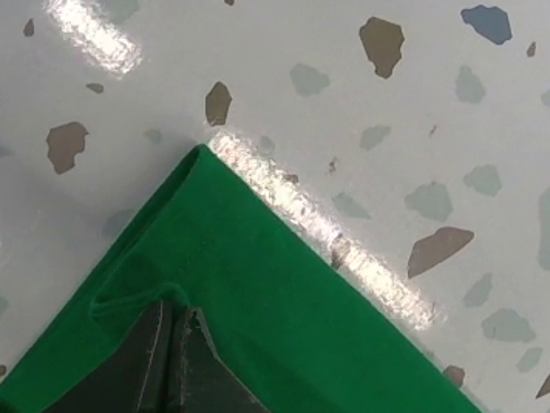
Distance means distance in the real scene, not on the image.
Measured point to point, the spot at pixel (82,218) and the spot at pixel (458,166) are 130 mm apart.
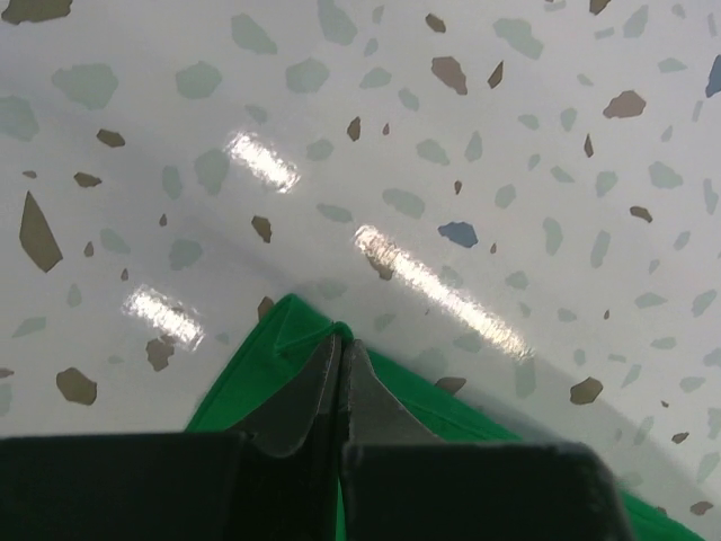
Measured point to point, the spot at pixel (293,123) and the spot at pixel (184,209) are 60 mm apart.
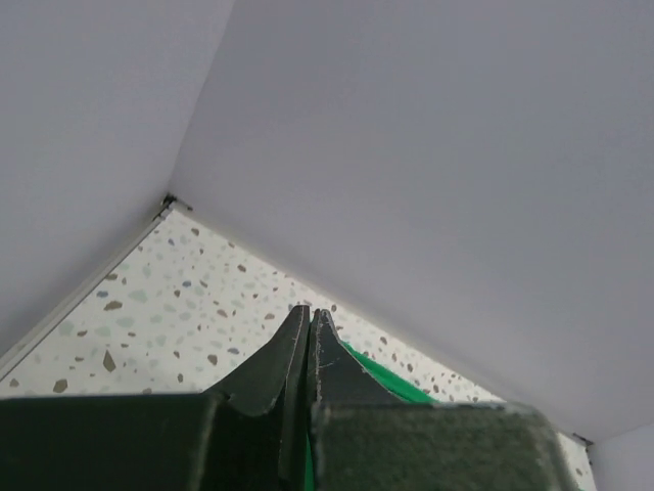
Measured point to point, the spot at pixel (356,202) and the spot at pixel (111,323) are 444 mm apart.
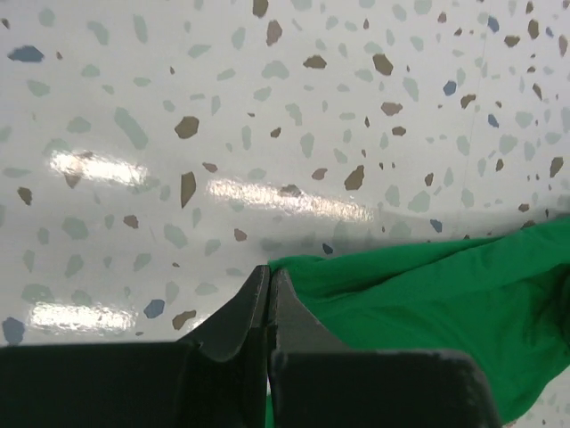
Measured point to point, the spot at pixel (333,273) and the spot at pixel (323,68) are 166 mm apart.
